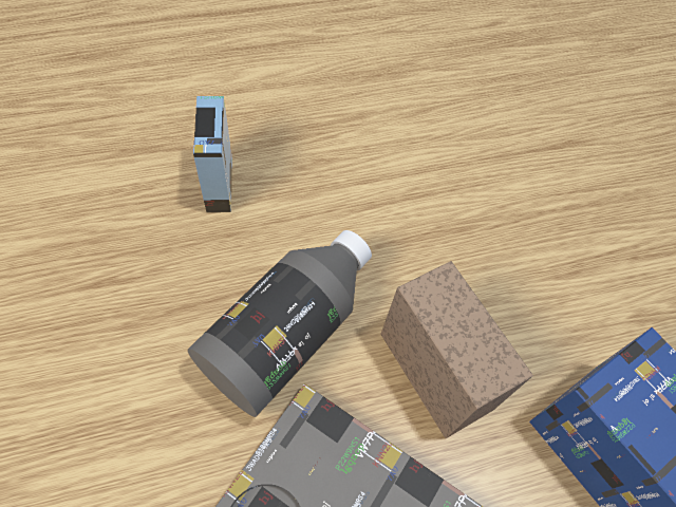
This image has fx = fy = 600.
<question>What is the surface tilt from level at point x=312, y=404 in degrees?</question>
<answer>Approximately 0°</answer>
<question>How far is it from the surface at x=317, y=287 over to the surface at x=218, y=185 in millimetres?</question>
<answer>Approximately 128 millimetres</answer>
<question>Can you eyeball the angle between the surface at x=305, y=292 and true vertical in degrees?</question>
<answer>Approximately 78°</answer>
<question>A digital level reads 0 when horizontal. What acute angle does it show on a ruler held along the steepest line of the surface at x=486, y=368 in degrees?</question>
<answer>Approximately 0°</answer>
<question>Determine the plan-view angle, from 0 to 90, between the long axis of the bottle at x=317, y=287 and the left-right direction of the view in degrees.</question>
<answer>Approximately 50°</answer>
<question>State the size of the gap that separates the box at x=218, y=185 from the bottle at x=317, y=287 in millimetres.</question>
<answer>Approximately 77 millimetres</answer>
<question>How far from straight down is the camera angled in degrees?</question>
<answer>Approximately 29°</answer>
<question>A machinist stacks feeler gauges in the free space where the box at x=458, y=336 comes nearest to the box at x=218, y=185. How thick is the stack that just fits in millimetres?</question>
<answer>Approximately 163 millimetres</answer>
